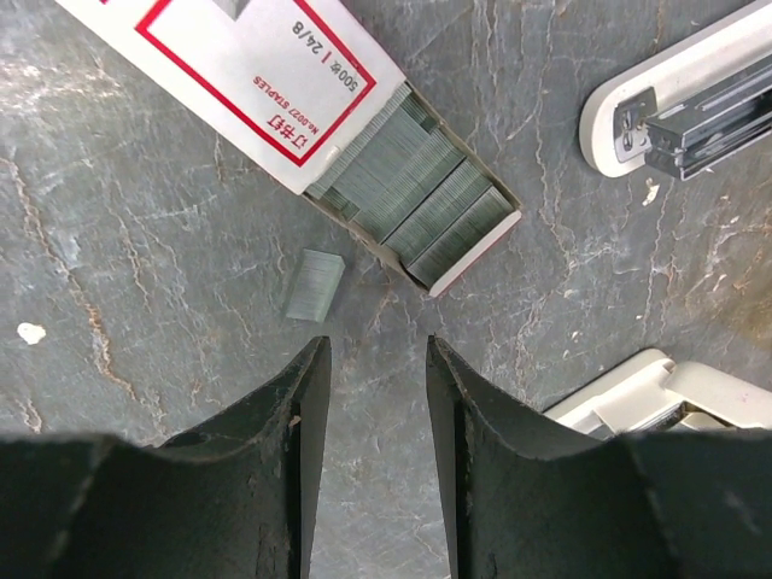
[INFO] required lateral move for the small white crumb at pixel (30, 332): left
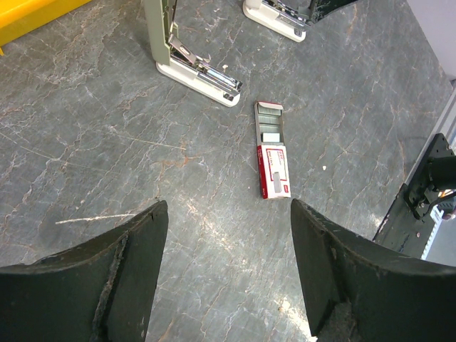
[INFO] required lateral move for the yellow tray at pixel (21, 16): left
